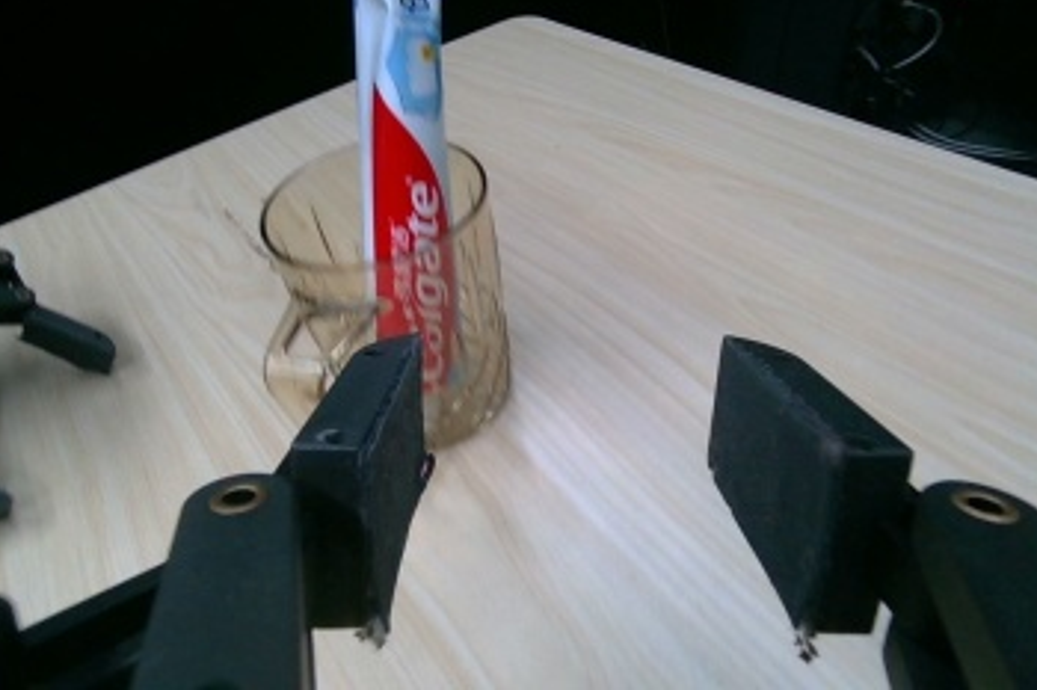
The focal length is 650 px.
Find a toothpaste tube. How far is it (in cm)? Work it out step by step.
Location: (416, 223)
Edge pixels: (361, 186), (444, 183)
Size in the image = sqrt((444 - 361)**2 + (186 - 183)**2) = 83 px
Actual size ~ 2.7 cm
Depth = focal length * actual size / size in the image = 650 * 2.7 / 83 = 21.1 cm
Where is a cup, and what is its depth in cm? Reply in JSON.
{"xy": [312, 208], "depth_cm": 24.2}
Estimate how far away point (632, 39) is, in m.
1.381
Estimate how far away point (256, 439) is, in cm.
28.1
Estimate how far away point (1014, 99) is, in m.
1.400
